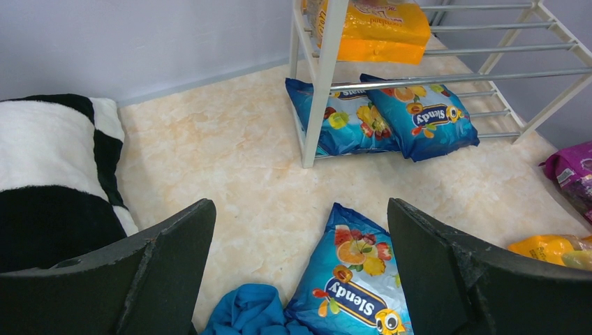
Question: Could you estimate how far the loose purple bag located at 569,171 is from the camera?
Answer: 53.4 centimetres, roughly.

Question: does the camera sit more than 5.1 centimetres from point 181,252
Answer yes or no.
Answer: yes

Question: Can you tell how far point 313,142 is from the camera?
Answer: It's 47.9 centimetres away.

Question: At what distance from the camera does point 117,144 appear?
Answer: Estimated at 49.0 centimetres.

